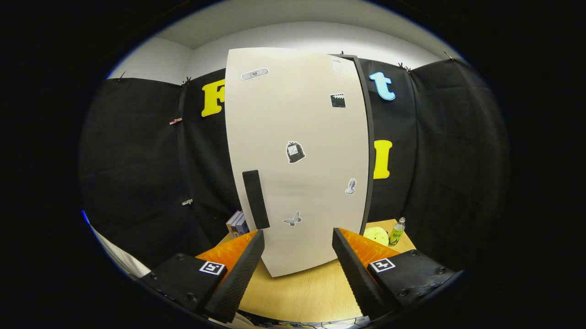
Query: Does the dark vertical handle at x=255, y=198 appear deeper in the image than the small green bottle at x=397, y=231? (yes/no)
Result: no
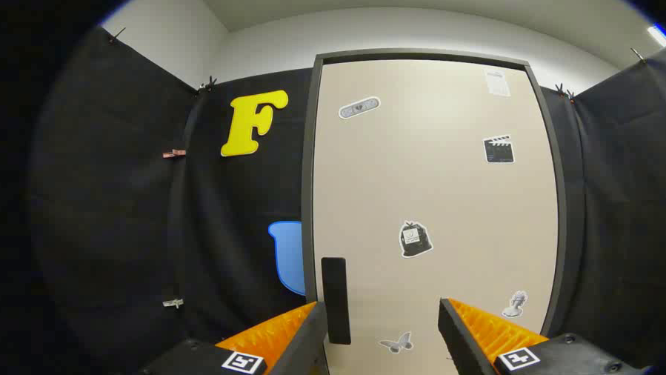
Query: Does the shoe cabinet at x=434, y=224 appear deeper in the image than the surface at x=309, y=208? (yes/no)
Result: no
